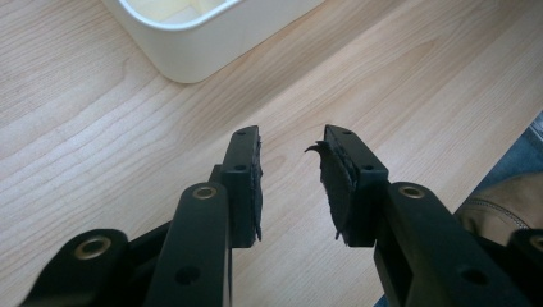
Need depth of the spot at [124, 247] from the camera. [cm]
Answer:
About 6.0 cm from the camera.
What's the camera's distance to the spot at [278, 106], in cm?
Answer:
Depth: 22.3 cm.
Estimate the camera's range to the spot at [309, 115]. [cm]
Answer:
Around 22.6 cm.
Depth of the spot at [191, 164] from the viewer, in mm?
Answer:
Maybe 200 mm.
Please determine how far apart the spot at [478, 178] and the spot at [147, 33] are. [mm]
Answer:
Around 282 mm.
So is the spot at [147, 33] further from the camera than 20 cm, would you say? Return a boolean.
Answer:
false
